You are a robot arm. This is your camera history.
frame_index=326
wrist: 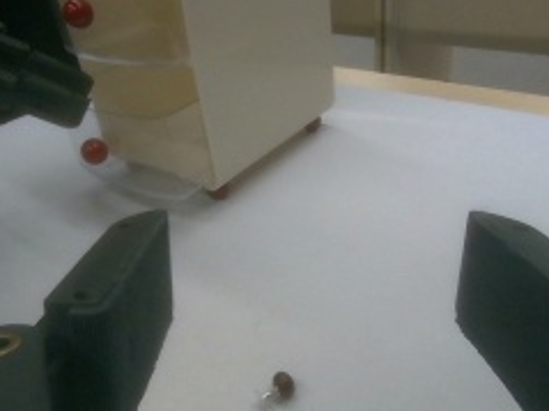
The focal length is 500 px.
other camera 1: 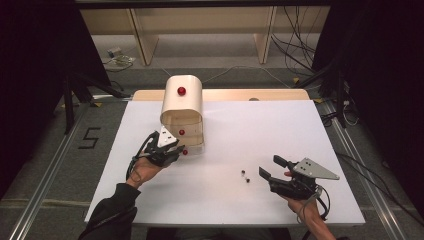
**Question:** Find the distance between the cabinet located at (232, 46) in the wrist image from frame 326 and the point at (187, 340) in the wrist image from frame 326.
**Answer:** Estimated: 18.1 cm.

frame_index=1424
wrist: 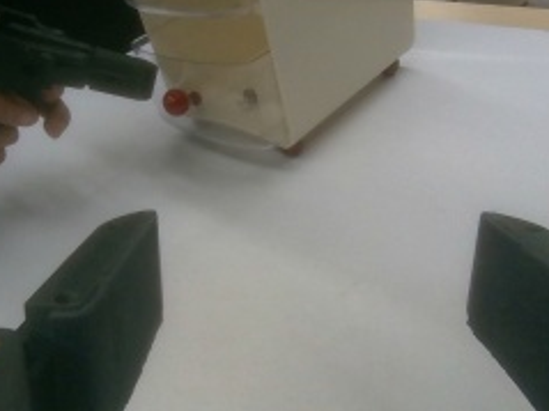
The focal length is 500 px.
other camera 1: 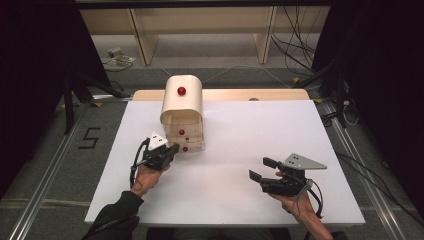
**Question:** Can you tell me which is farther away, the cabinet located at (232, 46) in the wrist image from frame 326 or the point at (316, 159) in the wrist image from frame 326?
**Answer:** The point at (316, 159) in the wrist image from frame 326 is the farther one.

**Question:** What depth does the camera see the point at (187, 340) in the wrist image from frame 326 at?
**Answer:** I'd estimate 25.1 cm.

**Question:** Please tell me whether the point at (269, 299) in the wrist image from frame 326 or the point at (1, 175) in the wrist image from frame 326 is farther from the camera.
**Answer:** The point at (1, 175) in the wrist image from frame 326 is farther.

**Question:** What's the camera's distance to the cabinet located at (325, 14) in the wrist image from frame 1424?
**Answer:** 30.3 cm, roughly.

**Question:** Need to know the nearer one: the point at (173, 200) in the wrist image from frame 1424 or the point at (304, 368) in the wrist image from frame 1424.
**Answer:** Going with the point at (304, 368) in the wrist image from frame 1424.

